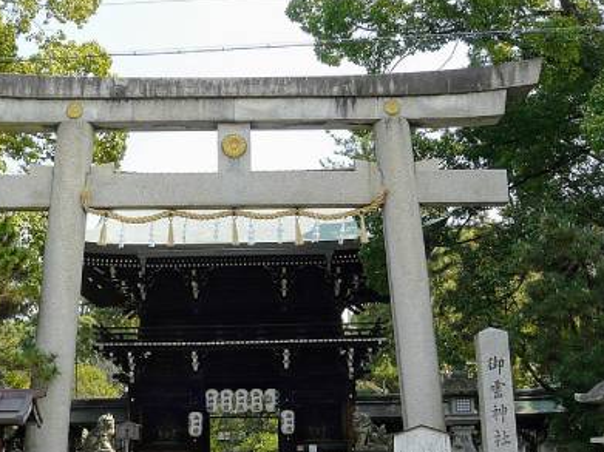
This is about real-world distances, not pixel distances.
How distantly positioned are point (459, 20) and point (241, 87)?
5.55 m

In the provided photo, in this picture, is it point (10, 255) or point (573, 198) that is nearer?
point (10, 255)

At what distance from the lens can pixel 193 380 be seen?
2087cm

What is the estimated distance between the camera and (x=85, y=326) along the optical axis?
2392 cm

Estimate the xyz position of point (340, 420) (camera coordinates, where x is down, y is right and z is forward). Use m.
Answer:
(5.55, 1.10, 21.01)

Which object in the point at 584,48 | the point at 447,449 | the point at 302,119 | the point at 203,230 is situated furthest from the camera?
the point at 203,230

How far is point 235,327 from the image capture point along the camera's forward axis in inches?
813

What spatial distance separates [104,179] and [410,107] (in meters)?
4.78

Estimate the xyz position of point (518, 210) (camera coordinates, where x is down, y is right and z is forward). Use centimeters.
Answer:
(-26, 382, 1353)

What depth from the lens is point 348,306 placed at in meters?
22.1

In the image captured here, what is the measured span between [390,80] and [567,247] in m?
3.66

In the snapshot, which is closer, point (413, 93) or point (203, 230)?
point (413, 93)

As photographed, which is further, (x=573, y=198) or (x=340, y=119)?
(x=573, y=198)

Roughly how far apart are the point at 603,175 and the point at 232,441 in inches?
989

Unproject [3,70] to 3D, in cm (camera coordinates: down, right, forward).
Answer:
(-329, -629, 1542)

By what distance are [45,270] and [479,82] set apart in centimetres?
703

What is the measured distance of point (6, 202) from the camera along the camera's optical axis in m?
10.7

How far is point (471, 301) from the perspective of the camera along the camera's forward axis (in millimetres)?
13815

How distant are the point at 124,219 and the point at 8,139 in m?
5.61

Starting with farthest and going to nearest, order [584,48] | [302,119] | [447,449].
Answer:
[584,48] → [302,119] → [447,449]

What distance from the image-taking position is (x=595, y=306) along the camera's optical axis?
1094cm

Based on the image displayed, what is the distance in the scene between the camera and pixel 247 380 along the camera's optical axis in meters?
21.2

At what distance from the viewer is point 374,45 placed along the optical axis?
15182 mm
